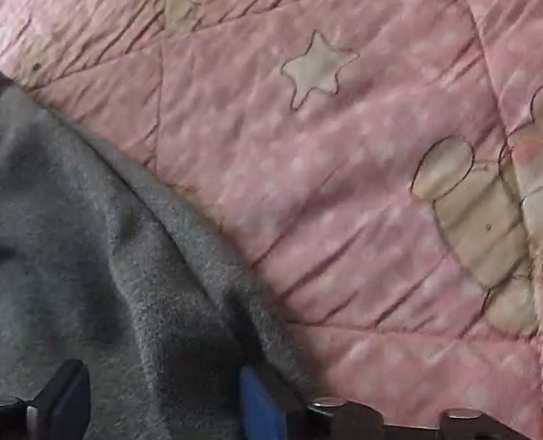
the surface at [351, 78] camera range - 7 inches.
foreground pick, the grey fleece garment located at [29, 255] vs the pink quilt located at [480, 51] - The pink quilt.
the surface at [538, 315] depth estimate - 5 inches.
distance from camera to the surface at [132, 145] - 8 inches.
